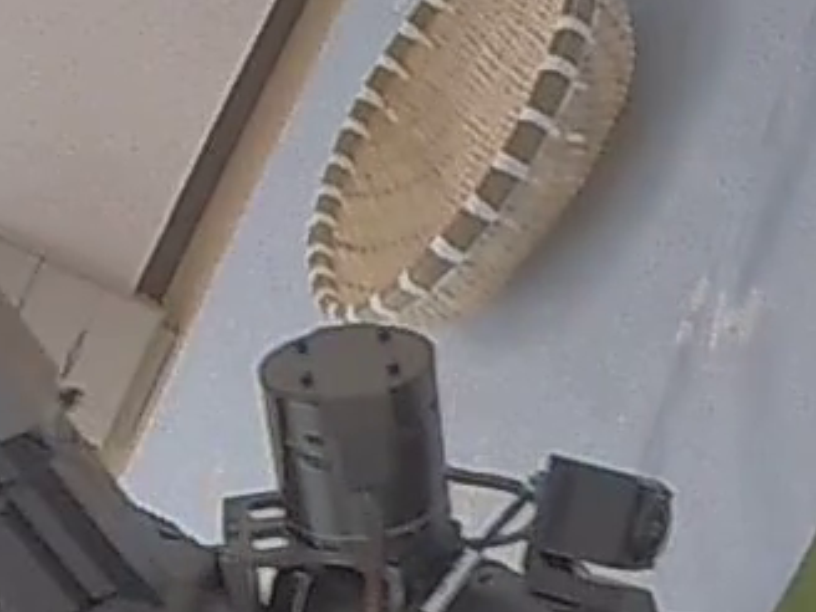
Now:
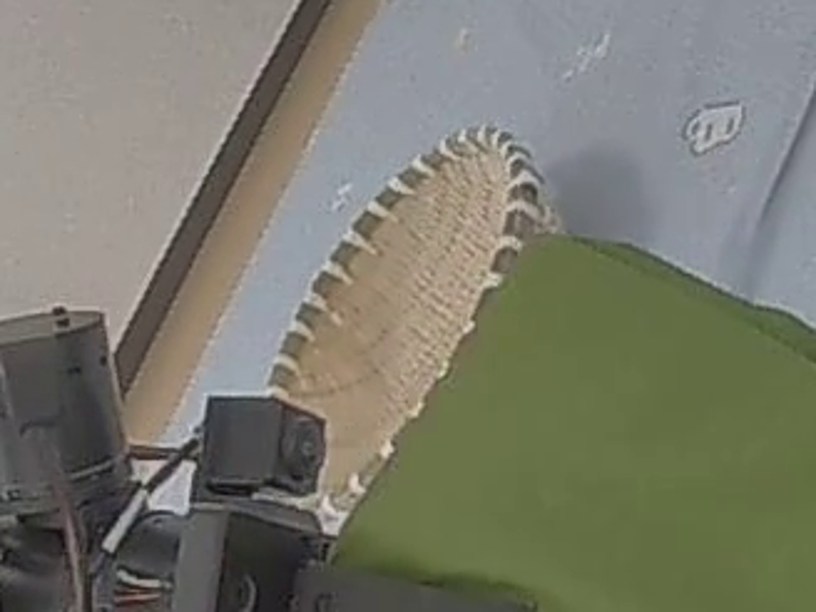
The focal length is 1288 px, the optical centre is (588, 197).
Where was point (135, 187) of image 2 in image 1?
[206, 1]
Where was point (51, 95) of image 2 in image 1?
out of view
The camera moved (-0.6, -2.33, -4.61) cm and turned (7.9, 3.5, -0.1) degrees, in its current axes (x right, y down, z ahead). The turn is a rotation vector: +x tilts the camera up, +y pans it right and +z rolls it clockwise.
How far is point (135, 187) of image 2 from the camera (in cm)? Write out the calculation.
In image 1: (206, 1)
Lens distortion: too large to triangulate
Depth ~ 359.5 cm
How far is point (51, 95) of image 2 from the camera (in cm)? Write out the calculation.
In image 1: out of view, so can't triangulate
Depth ~ 350.5 cm
